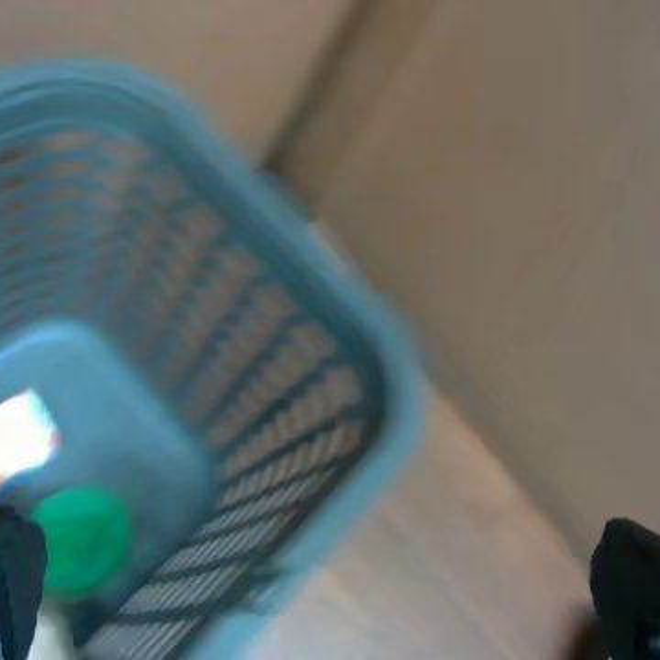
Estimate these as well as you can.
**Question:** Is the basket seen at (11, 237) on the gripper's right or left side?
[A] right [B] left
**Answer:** B

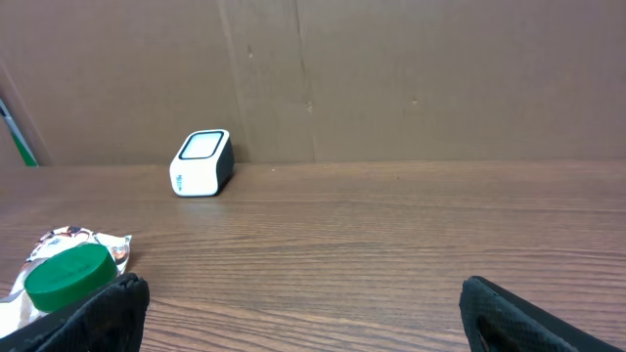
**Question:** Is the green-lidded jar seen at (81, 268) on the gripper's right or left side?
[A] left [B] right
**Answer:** A

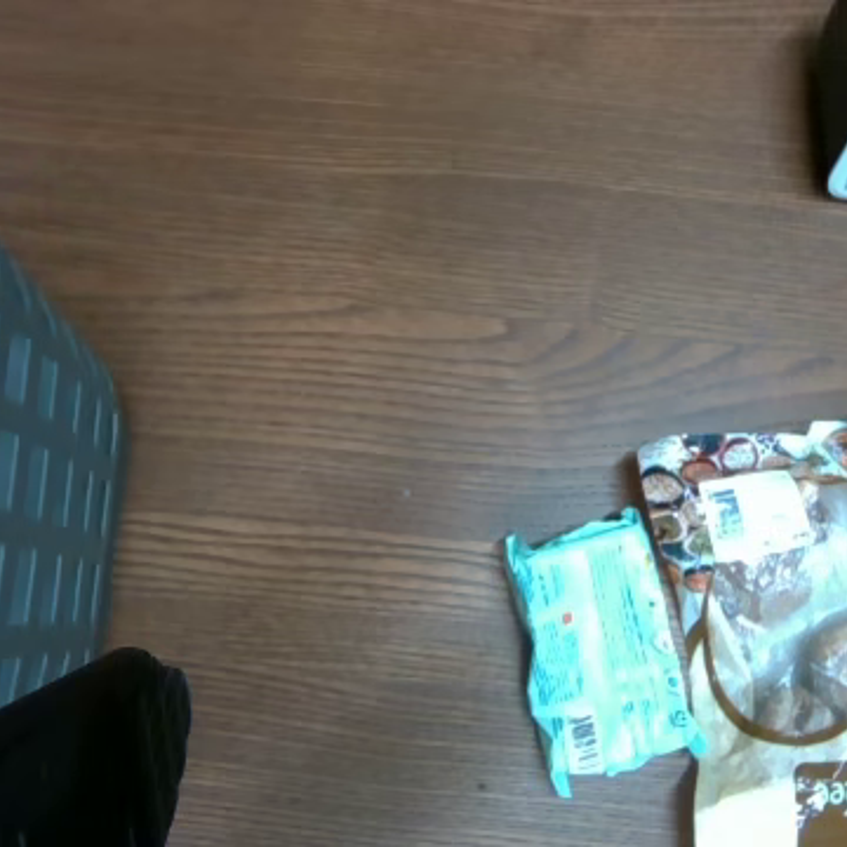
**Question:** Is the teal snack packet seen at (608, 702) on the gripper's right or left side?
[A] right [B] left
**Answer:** A

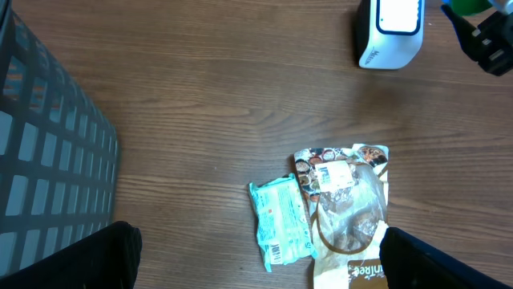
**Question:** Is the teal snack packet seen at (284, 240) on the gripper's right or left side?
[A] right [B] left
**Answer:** A

